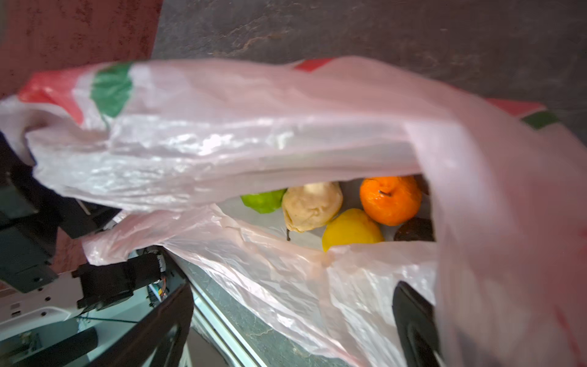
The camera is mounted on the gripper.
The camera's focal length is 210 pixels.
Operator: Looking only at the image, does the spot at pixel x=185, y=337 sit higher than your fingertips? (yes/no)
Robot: no
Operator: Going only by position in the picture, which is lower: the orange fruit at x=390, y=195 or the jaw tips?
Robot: the jaw tips
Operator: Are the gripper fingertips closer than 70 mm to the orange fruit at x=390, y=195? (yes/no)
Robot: no
